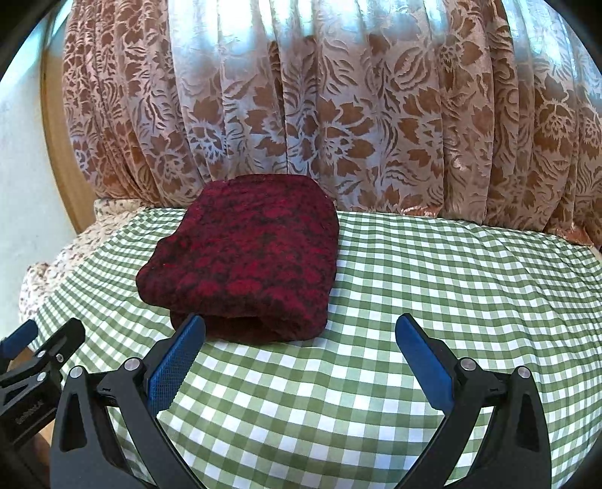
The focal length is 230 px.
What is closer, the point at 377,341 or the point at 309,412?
the point at 309,412

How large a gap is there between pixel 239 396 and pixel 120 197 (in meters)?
0.861

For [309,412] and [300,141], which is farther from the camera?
[300,141]

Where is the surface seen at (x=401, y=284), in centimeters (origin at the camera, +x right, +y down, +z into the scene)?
(13.6, 4.6, 29.6)

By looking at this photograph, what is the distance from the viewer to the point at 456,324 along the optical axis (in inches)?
9.12

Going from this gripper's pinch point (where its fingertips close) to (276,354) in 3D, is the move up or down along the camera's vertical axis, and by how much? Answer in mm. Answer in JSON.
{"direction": "down", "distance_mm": 72}

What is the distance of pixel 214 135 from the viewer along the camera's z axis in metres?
0.423

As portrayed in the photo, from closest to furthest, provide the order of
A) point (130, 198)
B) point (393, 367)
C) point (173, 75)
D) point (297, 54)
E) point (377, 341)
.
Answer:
point (393, 367), point (377, 341), point (297, 54), point (173, 75), point (130, 198)

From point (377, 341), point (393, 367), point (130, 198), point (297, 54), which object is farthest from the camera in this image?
point (130, 198)

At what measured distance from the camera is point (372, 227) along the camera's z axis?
1.363 feet

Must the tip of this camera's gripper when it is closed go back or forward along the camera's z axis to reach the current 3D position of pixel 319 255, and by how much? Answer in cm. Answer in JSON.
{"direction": "forward", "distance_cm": 11.5}

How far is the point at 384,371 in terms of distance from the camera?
7.78 inches

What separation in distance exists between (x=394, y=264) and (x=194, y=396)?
0.313m

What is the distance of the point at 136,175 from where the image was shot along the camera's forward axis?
54.1 centimetres

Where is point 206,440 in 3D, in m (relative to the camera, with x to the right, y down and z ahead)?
(-0.087, 0.173, 0.146)

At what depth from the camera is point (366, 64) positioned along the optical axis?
28.9cm

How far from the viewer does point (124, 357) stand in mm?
213

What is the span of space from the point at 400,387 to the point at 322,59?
1.609 ft

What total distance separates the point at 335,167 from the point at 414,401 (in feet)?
1.395

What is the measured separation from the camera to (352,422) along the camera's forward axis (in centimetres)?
15.9

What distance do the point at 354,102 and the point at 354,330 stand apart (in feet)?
1.189

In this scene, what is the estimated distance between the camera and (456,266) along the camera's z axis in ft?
1.018

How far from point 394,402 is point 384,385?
0.021m

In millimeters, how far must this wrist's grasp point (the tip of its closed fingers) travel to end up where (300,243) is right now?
120

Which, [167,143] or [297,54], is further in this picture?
[167,143]

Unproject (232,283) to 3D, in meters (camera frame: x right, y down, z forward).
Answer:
(-0.062, 0.029, 0.199)

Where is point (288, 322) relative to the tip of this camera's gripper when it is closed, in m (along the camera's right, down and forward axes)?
(-0.013, 0.029, 0.075)
